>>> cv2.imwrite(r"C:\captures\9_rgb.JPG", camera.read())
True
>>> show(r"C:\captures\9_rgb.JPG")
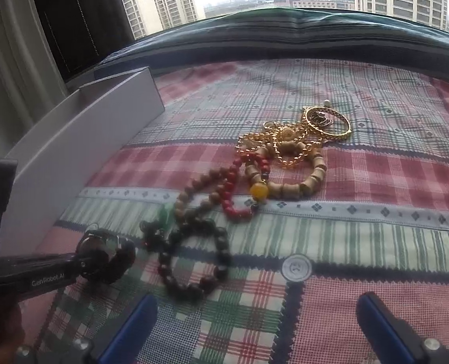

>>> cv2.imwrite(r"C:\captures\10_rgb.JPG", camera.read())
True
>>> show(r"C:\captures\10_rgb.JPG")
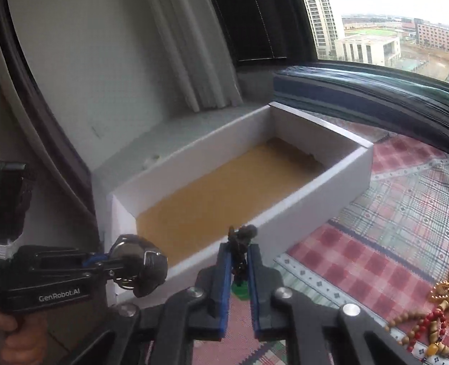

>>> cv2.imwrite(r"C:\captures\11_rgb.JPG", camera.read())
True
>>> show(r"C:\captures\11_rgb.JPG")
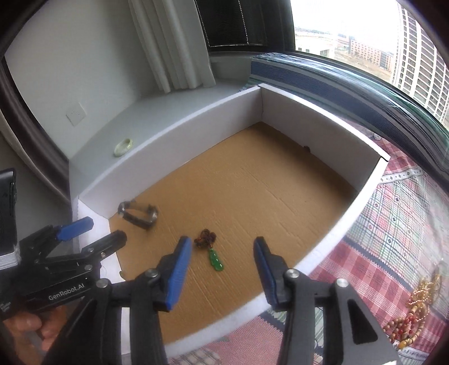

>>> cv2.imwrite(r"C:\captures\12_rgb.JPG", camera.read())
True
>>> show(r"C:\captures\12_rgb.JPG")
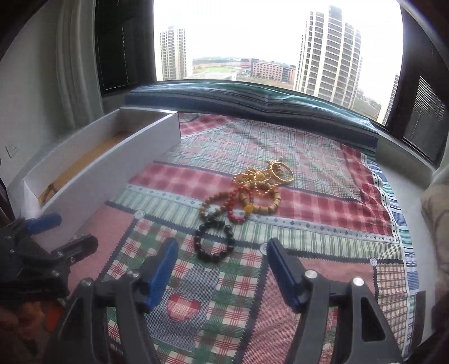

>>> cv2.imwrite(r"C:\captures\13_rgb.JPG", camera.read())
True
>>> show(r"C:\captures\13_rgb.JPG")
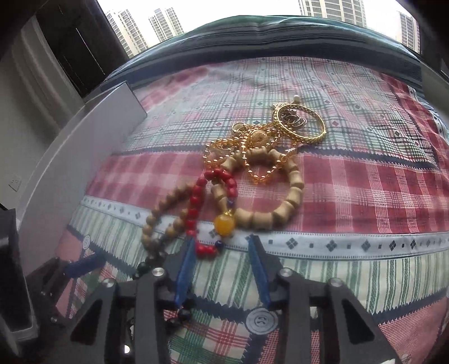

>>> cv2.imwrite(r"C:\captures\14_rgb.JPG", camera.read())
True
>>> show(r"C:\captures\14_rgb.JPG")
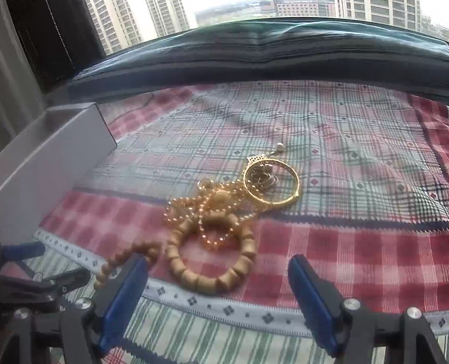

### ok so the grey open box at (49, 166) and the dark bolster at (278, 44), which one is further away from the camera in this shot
dark bolster

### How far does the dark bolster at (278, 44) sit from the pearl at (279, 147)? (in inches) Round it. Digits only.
10

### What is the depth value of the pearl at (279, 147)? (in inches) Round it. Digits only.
12

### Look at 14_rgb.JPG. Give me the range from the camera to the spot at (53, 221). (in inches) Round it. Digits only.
12

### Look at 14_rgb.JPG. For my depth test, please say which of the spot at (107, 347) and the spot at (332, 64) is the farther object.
spot at (332, 64)

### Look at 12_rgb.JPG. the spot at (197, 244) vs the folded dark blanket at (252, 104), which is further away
folded dark blanket at (252, 104)

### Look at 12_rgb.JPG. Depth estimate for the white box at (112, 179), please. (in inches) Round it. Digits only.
13

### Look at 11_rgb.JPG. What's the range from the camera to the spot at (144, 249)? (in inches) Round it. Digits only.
11

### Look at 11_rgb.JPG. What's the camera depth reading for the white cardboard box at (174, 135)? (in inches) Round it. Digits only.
12

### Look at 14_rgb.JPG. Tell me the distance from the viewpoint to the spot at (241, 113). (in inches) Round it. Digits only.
14

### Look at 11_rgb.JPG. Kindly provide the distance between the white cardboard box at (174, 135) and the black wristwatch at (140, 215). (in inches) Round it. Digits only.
7

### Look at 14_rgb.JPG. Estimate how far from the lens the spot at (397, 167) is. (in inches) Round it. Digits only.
9

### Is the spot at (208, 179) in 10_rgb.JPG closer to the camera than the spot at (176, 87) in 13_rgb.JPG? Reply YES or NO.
NO

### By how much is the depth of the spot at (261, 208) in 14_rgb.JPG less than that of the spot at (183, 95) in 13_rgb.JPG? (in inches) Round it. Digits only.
3

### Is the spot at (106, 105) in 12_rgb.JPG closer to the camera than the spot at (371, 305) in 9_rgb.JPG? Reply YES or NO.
NO

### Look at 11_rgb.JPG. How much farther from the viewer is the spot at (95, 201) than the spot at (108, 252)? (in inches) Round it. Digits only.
6

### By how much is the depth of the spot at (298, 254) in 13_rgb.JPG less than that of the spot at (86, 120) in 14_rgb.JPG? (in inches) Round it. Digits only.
9

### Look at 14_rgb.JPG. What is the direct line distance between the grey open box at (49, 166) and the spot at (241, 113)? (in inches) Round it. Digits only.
13

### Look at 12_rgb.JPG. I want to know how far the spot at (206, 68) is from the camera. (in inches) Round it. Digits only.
26

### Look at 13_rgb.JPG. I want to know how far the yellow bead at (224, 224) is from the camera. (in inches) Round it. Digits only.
5

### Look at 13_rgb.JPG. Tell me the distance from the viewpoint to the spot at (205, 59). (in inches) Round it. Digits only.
15

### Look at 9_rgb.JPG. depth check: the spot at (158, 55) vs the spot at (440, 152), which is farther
spot at (158, 55)

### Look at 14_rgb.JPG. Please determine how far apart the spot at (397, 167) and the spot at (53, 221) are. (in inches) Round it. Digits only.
19

